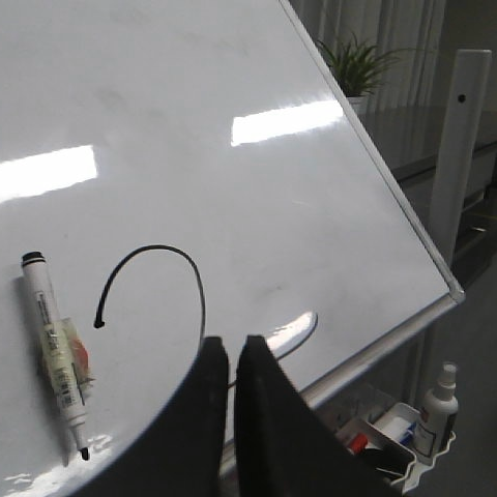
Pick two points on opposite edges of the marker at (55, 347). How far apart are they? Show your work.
True size ≈ 13.7 cm
Edge pixels: (30, 253), (86, 459)
Apparent size = sqrt((86 - 30)^2 + (459 - 253)^2) = 213 px
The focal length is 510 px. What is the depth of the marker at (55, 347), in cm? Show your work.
Depth = focal length * true size / apparent size = 510 * 13.7 / 213 = 32.8 cm
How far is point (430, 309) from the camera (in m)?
0.612
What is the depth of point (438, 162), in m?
0.652
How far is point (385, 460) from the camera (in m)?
0.591
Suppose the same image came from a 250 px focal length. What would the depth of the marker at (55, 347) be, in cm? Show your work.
Depth = focal length * true size / apparent size = 250 * 13.7 / 213 = 16.1 cm
